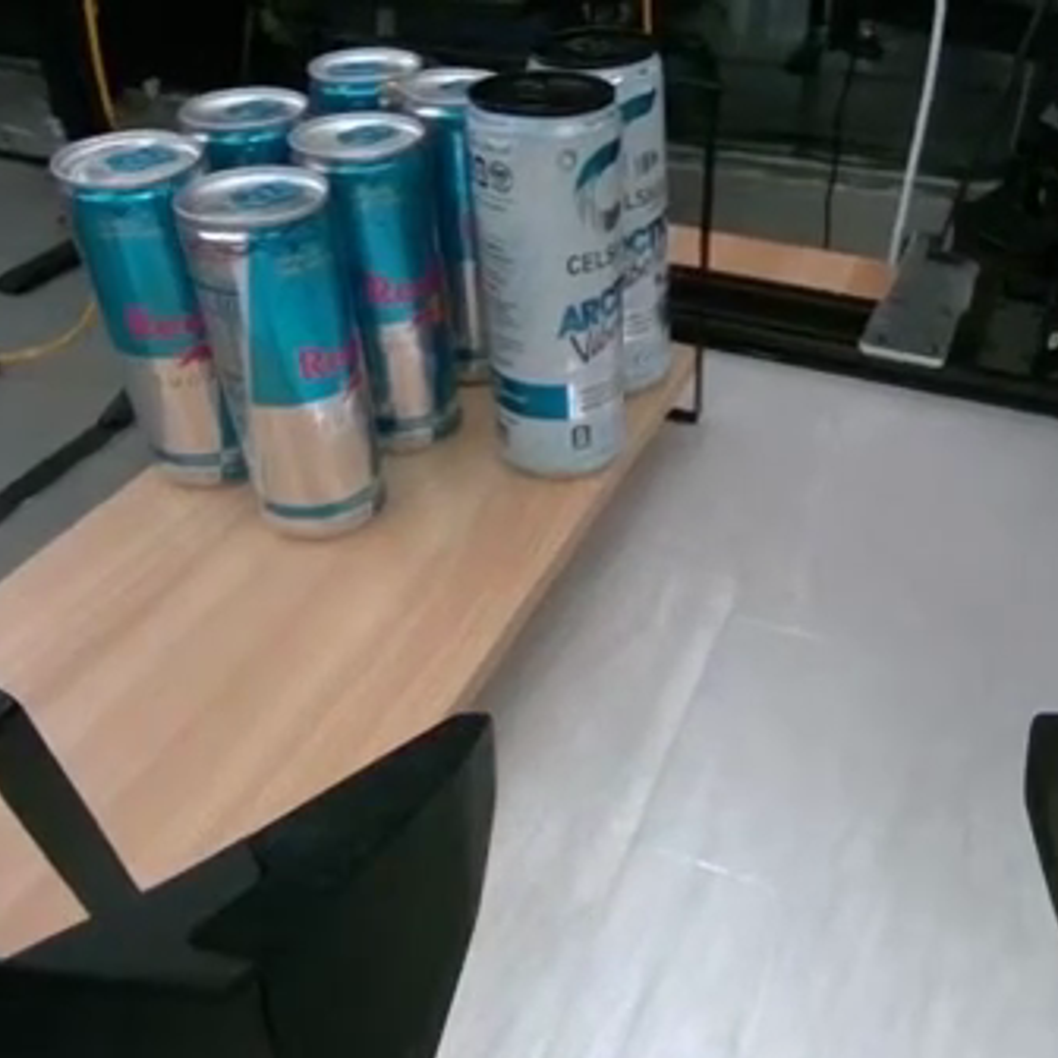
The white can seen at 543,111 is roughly 52 millimeters across.
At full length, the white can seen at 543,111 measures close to 155 millimeters.
